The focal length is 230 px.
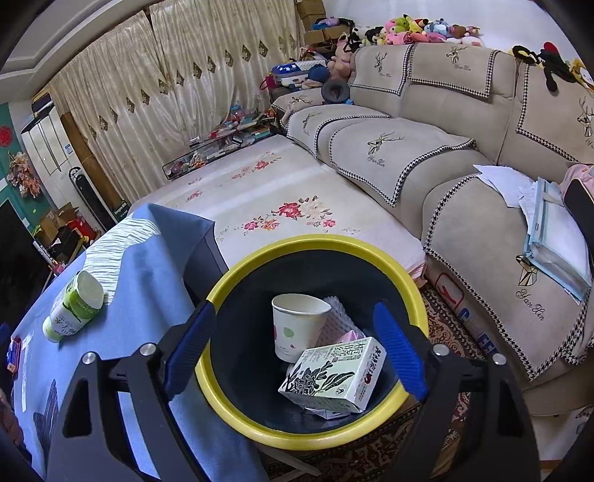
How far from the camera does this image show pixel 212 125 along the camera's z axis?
229.8 cm

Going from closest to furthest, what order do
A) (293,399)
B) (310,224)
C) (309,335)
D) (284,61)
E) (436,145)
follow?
(293,399), (309,335), (436,145), (310,224), (284,61)

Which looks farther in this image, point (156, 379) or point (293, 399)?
point (293, 399)

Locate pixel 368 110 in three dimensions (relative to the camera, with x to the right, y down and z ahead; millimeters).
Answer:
(512, -937, 1390)

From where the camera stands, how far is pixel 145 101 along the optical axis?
177.6cm

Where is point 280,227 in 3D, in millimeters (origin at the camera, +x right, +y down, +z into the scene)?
(-77, -67, 1088)

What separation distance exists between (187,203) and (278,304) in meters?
1.560

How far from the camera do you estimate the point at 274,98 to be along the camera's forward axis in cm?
193.8

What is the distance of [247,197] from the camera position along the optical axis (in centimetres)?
138.1

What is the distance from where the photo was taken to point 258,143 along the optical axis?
6.999 ft

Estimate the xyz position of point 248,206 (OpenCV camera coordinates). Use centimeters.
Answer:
(-28.6, -20.4, 131.0)

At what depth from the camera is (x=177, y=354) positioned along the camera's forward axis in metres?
0.069

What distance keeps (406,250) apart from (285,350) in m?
0.680

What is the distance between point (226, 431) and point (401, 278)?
0.715 feet

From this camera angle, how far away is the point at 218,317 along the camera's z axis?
0.244m

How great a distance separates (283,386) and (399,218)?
2.624 ft

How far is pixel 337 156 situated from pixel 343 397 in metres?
1.160

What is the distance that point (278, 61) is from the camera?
2.034 m

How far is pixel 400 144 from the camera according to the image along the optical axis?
2.656 feet

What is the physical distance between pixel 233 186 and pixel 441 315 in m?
1.487

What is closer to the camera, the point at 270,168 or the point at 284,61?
the point at 270,168

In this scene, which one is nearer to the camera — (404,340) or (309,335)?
(404,340)

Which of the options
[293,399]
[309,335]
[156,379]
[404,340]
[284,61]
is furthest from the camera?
[284,61]
